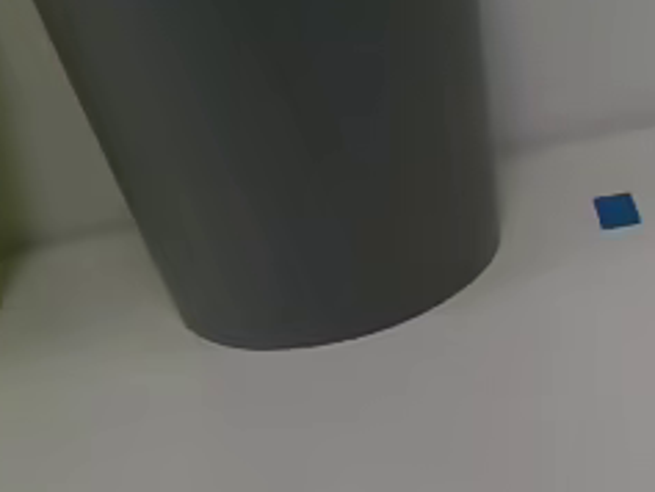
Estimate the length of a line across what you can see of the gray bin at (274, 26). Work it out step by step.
Physical size: about 16.2 cm
Edge pixels: (77, 84), (476, 12)
Size in the image = sqrt((476 - 77)^2 + (84 - 12)^2) = 405 px
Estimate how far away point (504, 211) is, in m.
0.544
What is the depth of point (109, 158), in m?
0.450
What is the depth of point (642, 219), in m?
0.509
